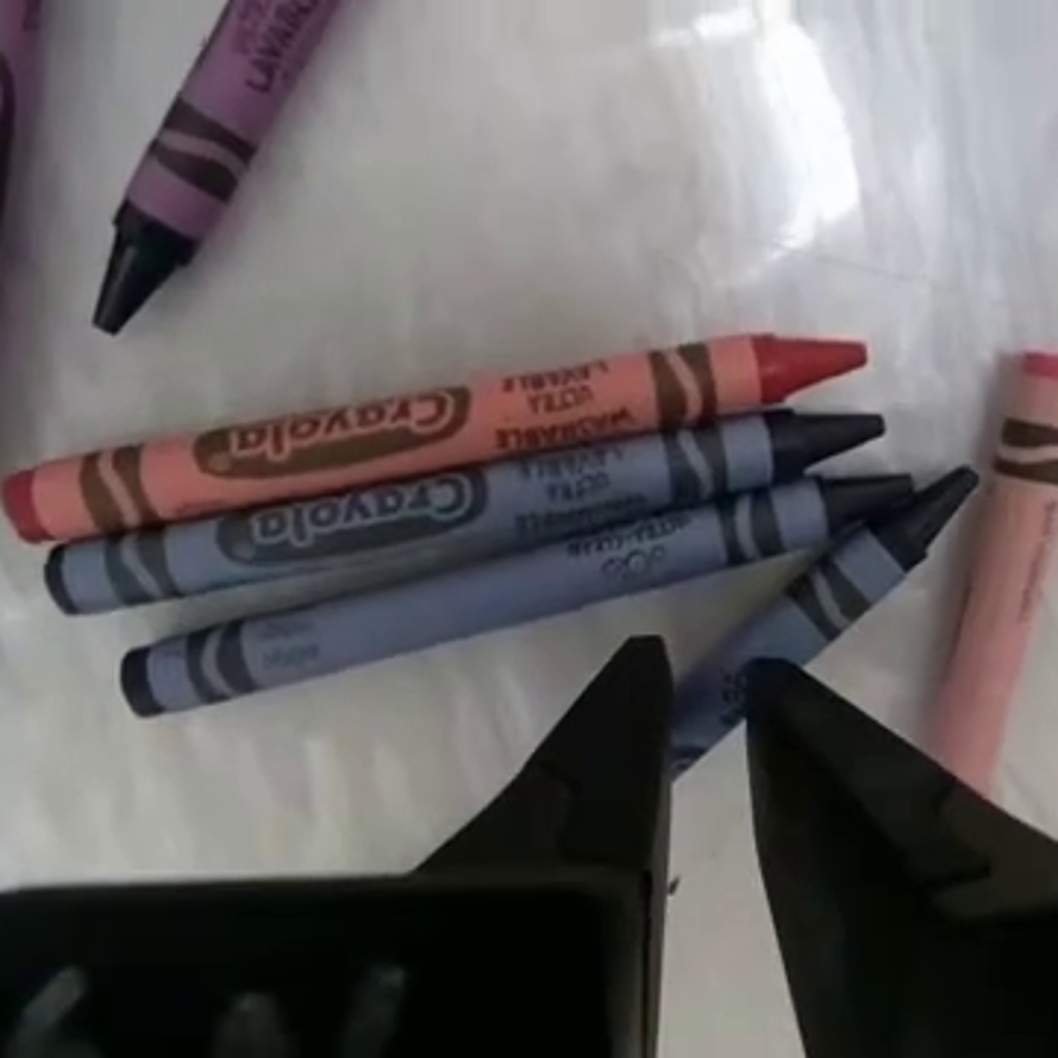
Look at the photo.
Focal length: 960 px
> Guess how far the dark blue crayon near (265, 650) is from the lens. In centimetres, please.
I'd estimate 11.0 centimetres.
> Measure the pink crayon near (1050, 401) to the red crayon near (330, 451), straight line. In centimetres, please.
Estimated: 8.8 centimetres.
